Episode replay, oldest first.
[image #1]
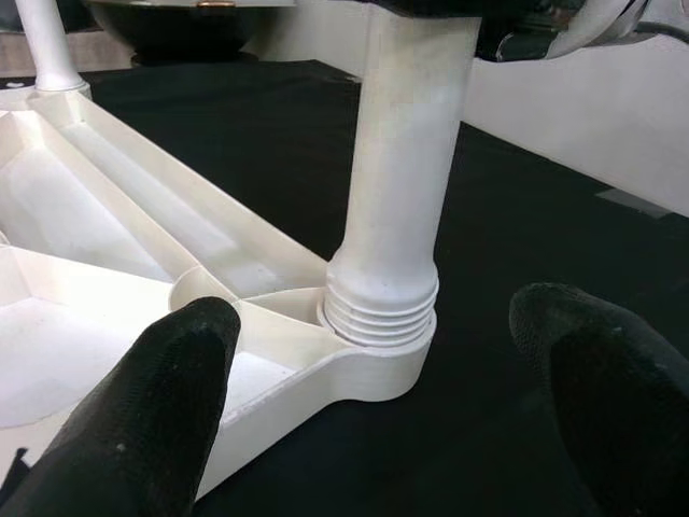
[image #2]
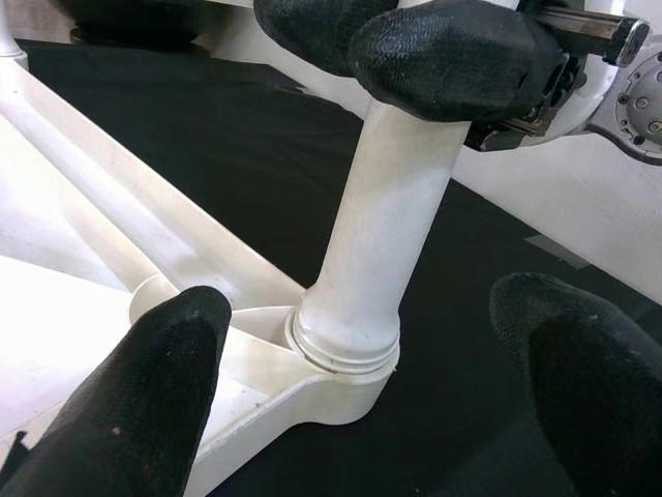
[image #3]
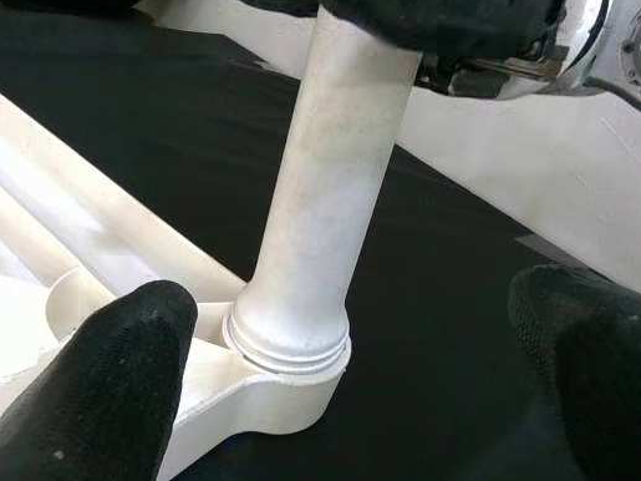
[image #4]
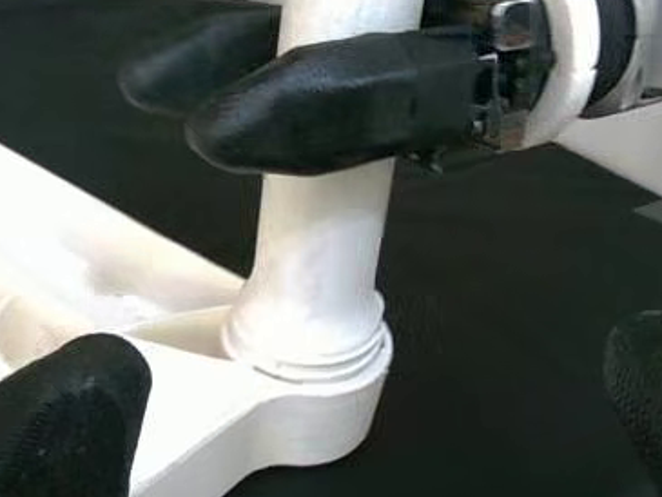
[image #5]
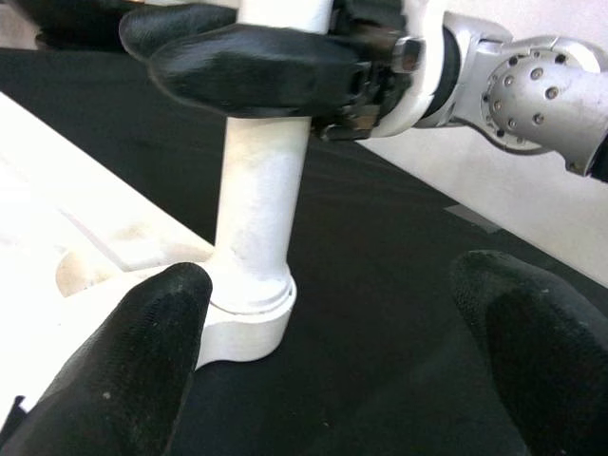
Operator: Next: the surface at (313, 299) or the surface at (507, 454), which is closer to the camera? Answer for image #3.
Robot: surface at (313, 299)
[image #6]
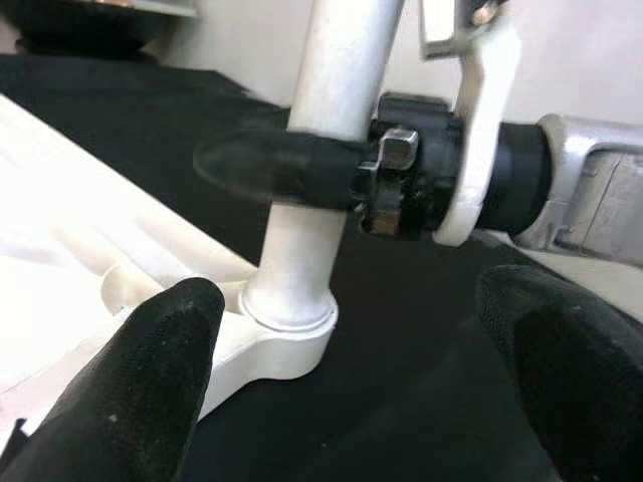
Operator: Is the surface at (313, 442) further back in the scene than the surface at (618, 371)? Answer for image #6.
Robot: Yes.
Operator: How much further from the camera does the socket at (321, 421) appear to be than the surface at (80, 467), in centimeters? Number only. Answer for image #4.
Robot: 17.1
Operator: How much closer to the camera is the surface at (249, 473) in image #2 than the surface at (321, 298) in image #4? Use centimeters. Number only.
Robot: 5.2
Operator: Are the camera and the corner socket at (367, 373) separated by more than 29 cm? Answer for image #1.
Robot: No.
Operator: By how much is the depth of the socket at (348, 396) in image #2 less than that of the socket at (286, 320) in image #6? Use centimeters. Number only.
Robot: 3.5
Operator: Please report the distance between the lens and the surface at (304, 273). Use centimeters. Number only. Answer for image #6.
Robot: 24.1
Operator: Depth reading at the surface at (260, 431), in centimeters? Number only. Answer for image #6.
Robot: 24.2
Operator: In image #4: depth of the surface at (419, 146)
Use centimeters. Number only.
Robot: 19.3
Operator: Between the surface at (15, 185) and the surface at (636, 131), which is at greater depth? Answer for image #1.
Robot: surface at (636, 131)
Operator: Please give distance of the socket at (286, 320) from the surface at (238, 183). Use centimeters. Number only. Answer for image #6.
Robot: 10.6
